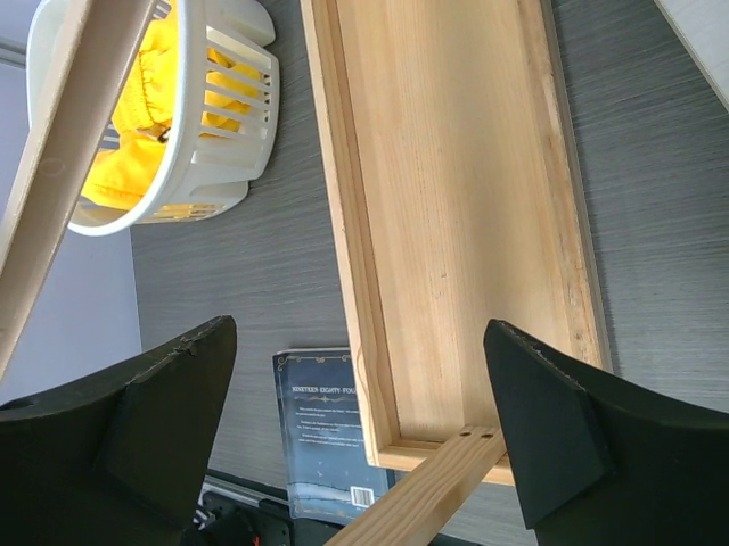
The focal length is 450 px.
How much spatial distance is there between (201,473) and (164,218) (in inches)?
22.17

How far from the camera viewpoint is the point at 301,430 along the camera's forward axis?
1.823ft

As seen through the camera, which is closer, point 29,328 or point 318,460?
point 318,460

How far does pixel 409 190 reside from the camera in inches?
18.63

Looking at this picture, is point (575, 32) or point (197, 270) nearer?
point (575, 32)

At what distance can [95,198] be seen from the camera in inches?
23.44

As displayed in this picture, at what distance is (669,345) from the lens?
350mm

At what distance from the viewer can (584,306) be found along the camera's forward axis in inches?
13.31

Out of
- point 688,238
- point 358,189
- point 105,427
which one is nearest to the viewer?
point 105,427

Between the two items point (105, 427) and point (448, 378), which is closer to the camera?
point (105, 427)

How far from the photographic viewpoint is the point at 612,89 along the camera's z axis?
14.25 inches

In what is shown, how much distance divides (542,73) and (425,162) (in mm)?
144

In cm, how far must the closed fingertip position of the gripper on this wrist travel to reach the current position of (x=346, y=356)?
37.7

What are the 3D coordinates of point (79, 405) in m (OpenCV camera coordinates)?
(-0.048, 0.022, 0.073)

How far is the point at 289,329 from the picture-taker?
59.3 cm

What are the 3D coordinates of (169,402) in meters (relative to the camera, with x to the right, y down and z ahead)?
(-0.044, 0.029, 0.100)

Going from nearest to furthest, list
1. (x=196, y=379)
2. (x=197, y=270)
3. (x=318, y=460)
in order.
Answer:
(x=196, y=379) → (x=318, y=460) → (x=197, y=270)

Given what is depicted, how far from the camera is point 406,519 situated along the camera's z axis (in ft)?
0.957

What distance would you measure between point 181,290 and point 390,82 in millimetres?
482

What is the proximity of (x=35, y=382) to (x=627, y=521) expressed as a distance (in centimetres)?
87.3

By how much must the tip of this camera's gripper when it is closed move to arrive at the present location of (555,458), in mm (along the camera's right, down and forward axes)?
(43, 22, -56)

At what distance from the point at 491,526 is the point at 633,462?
1.474ft

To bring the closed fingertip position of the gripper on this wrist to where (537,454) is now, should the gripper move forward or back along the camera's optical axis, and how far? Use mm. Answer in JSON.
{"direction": "back", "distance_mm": 46}

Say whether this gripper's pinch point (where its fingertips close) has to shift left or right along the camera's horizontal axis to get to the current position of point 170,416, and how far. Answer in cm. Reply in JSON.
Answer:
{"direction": "left", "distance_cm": 4.2}

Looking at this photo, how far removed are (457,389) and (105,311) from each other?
0.666m

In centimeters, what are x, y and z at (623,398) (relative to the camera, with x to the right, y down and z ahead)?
(4.7, 2.3, 8.0)

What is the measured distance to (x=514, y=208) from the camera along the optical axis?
0.411 m
